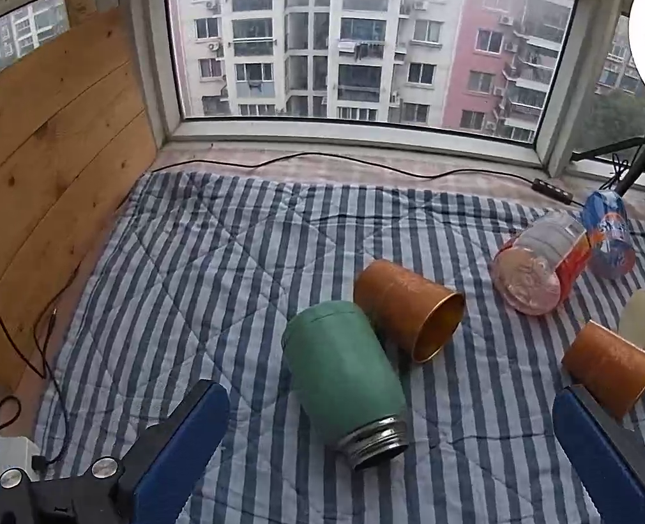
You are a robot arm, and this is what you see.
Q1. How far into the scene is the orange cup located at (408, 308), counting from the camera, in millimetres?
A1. 314 millimetres.

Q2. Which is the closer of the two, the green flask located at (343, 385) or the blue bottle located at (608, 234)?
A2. The green flask.

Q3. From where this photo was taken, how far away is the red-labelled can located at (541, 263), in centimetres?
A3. 32.4 centimetres.

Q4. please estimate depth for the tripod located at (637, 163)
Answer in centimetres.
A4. 43.2 centimetres.

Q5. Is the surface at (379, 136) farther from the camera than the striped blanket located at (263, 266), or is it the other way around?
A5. The surface at (379, 136).

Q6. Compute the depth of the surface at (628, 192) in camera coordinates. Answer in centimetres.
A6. 54.8 centimetres.

